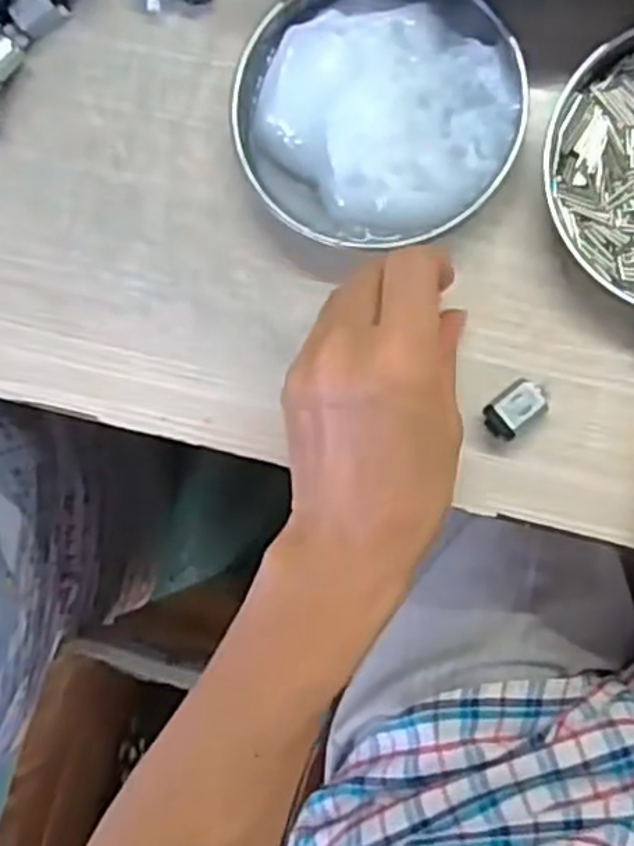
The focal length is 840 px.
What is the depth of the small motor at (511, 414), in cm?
37.3
